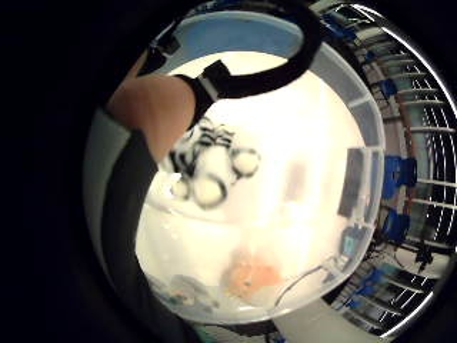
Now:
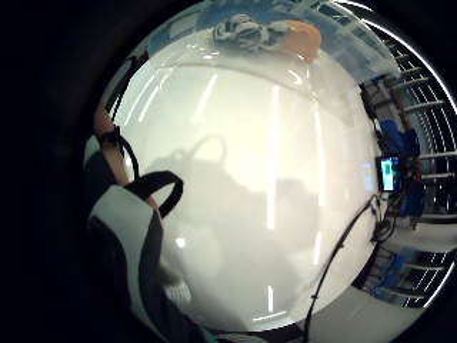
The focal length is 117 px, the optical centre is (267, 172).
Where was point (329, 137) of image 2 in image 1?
[285, 250]
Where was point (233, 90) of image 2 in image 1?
[209, 243]
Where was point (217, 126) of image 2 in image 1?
[207, 264]
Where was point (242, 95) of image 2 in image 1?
[216, 245]
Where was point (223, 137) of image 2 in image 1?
[212, 268]
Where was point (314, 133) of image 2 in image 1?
[271, 254]
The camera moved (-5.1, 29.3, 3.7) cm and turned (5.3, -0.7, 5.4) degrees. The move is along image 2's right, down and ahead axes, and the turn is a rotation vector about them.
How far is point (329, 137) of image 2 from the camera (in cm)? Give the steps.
Match in image 1: (285, 250)
Lens distortion: too large to triangulate
Depth by eye ~ 20.5 cm
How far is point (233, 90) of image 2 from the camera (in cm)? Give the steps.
Match in image 1: (209, 243)
Lens distortion: too large to triangulate
Depth by eye ~ 14.1 cm
